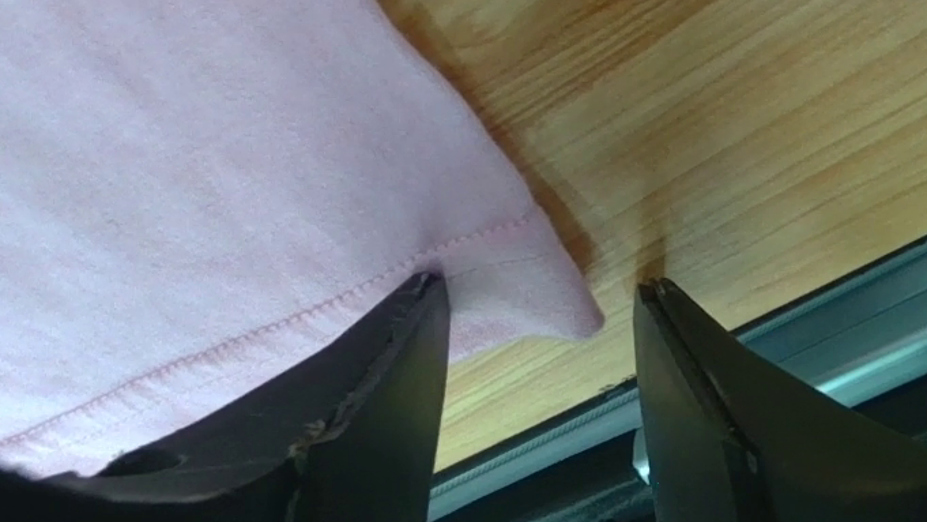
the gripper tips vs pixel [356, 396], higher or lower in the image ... Higher.
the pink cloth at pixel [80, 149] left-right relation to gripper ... Left.
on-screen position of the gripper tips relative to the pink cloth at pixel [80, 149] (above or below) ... Below.
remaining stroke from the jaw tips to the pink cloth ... 0.008 m.
